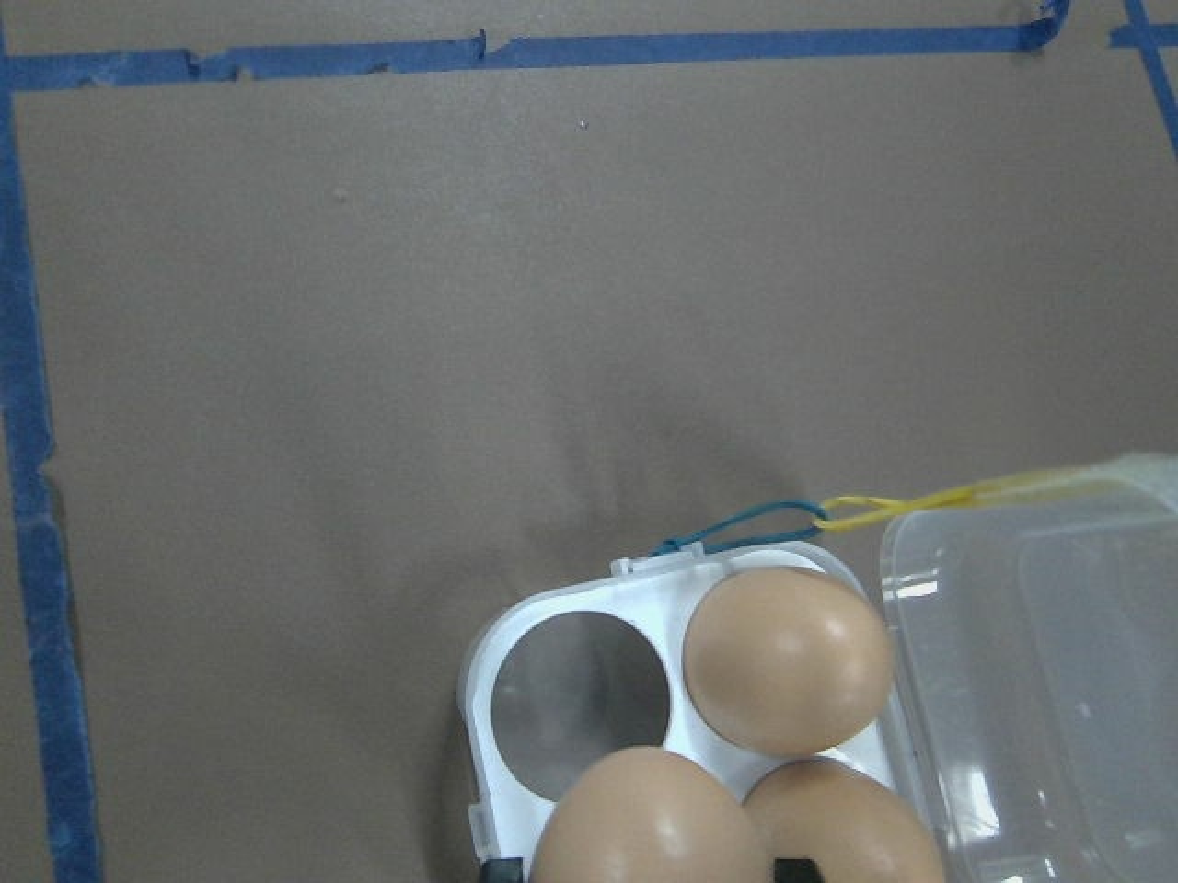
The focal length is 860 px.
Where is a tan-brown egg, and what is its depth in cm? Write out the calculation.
Pixel: (648, 817)
Opposite edges: (553, 814), (746, 814)
Span in pixels = 746 - 553 = 193 px
Physical span: about 3.5 cm
Depth = focal length * physical span / span in pixels = 860 * 3.5 / 193 = 15.6 cm
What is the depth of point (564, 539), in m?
0.232
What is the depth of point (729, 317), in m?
0.260
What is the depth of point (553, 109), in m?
0.257
